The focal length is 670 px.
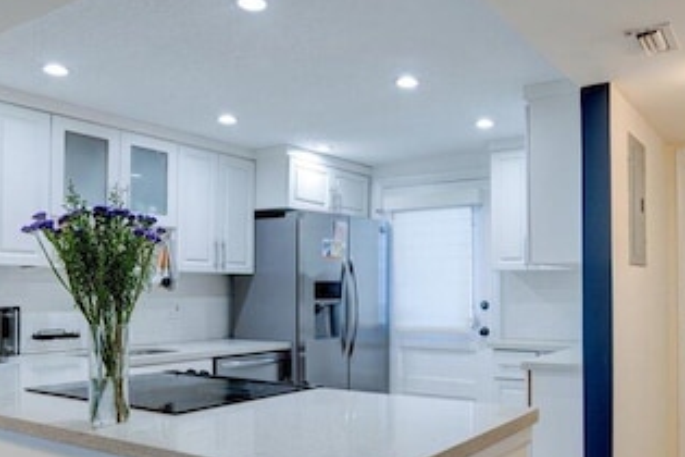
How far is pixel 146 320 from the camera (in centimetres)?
461

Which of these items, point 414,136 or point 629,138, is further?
point 414,136

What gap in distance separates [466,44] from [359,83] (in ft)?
2.36

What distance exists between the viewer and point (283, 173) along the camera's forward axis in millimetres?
4877

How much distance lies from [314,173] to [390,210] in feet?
2.40

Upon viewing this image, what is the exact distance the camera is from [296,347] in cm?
463

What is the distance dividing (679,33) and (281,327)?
10.7 ft

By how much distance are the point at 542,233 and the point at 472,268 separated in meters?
1.91

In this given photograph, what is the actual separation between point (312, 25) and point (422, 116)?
1.42 meters

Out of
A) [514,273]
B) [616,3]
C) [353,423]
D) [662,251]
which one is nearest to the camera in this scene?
[353,423]

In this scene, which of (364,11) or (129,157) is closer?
(364,11)

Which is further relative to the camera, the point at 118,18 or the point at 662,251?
the point at 662,251

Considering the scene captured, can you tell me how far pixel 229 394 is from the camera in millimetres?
2142

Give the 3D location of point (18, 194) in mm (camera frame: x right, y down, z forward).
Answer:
(-1682, -160, 3827)

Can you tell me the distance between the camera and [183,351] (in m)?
4.19

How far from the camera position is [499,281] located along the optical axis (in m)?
4.46

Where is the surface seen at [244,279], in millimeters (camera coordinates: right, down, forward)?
(-705, 394, 5114)

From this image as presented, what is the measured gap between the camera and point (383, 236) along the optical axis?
5.28 m

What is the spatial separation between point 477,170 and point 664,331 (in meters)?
1.88

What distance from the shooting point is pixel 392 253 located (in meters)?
5.37

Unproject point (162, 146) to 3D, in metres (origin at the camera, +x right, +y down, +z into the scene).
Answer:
(-1.12, -0.50, 4.52)

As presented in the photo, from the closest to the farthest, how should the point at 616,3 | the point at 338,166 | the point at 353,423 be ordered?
the point at 353,423, the point at 616,3, the point at 338,166

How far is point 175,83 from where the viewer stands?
3592 mm
